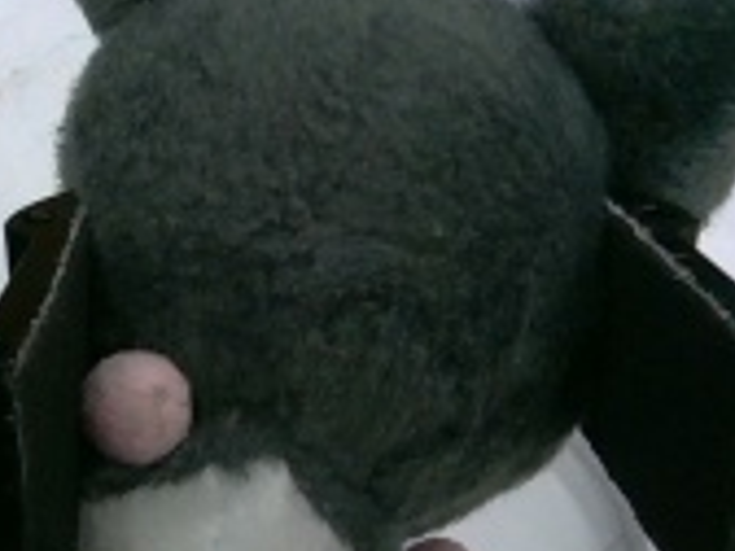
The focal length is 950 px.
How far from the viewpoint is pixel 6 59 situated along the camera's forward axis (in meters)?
0.382

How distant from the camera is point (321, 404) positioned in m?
0.071

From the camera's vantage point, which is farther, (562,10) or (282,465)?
(562,10)

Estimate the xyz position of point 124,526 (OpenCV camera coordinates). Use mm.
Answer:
(-18, 18, 69)

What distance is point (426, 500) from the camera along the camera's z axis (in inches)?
3.05

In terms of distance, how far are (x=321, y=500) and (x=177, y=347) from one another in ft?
0.052

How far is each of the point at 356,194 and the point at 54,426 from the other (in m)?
0.028

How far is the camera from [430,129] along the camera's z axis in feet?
0.238

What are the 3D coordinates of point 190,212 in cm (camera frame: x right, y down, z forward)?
(-1.4, -0.5, 7.2)

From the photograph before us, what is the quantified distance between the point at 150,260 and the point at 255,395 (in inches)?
0.53

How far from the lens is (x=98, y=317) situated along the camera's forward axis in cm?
7.8

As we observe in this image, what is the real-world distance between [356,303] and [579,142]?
27 millimetres

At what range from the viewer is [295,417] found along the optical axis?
0.071 metres

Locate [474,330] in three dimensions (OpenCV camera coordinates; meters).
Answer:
(0.008, 0.004, 0.074)

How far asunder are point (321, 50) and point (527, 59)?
0.059ft

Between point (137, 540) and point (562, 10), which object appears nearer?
point (137, 540)

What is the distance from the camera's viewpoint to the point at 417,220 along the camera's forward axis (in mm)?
71

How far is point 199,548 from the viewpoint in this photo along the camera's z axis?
0.066m

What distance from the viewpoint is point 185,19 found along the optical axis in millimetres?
78

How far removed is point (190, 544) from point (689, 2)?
0.208 ft
